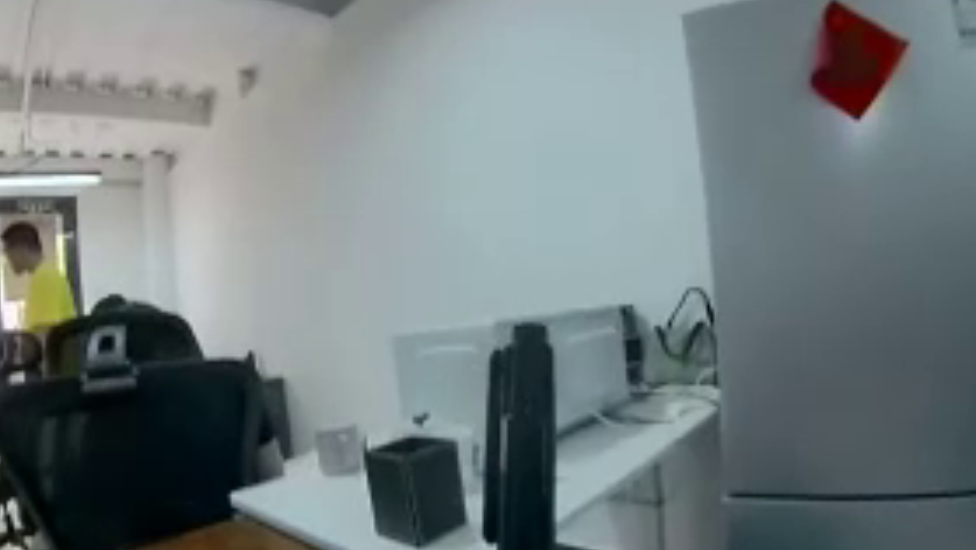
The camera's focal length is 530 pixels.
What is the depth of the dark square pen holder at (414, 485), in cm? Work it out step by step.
Actual size ~ 11.1 cm
Edges: (371, 497), (458, 486)
Size in the image = sqrt((458 - 371)**2 + (497 - 486)**2) = 88 px
Distance from the camera = focal length * actual size / size in the image = 530 * 11.1 / 88 = 66.9 cm
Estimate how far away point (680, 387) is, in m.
1.396
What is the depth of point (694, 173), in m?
1.510
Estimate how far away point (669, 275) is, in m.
1.596
